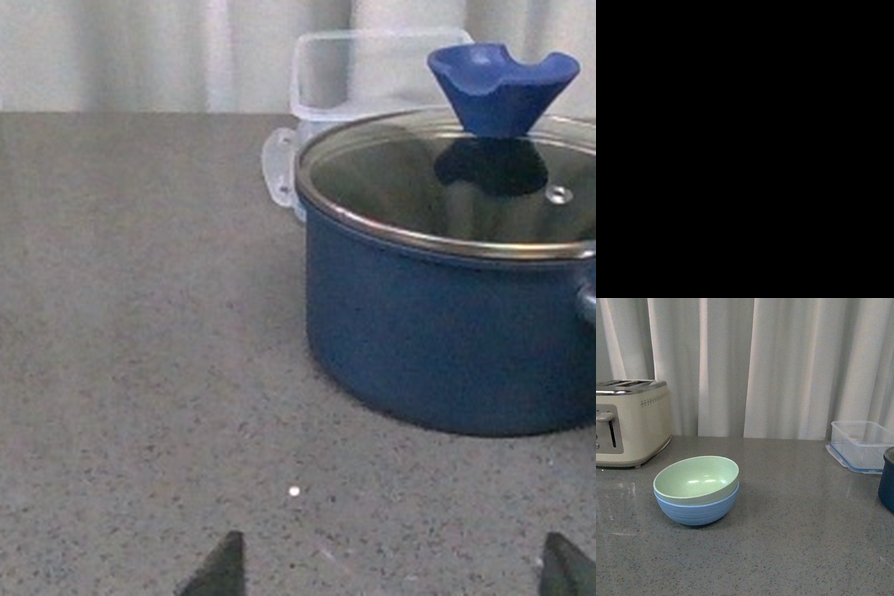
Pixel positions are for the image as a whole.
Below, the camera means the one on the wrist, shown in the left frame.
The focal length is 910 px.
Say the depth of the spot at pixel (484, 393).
roughly 14.3 inches
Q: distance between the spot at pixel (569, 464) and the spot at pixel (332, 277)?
roughly 4.8 inches
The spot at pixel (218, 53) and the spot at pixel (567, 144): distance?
roughly 17.0 inches
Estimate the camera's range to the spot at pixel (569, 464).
roughly 14.2 inches
